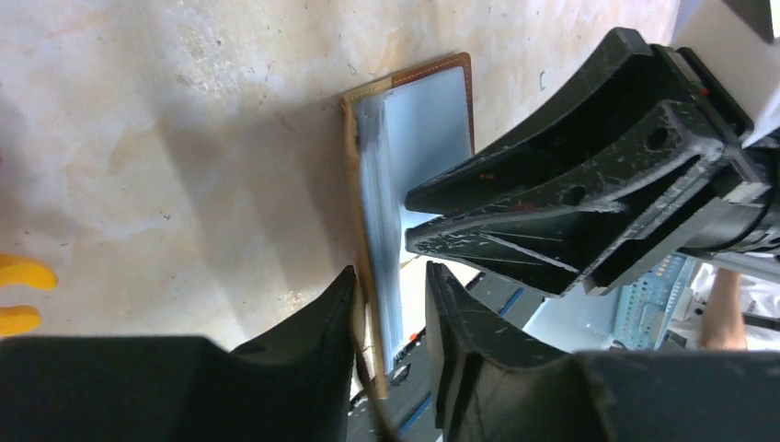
distance, fingertips to the brown leather located at x=426, y=69 ... 110 millimeters
